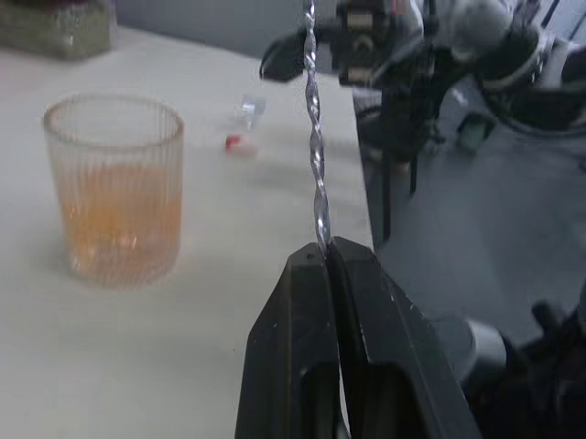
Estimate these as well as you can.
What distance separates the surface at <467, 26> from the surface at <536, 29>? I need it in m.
0.072 m
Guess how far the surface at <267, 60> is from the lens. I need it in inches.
9.4 in
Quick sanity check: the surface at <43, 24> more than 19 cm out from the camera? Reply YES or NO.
YES
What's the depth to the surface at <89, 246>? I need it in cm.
20.0 cm
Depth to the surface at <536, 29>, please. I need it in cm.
32.5 cm
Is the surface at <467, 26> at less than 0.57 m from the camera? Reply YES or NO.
YES
